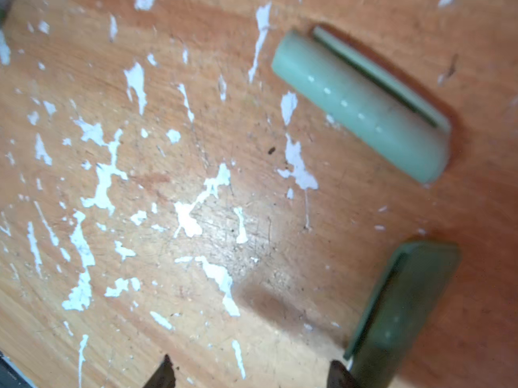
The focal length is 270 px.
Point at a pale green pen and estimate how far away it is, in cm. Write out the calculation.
Pixel: (385, 113)
Opposite edges: (284, 37), (447, 160)
Size in the image = √((447 - 284)² + (160 - 37)²) = 204 px
True size ≈ 5.7 cm
Distance = focal length × true size / size in the image = 270 × 5.7 / 204 = 7.5 cm
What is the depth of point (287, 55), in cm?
8.1
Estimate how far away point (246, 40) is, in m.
0.10
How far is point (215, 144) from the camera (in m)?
0.11
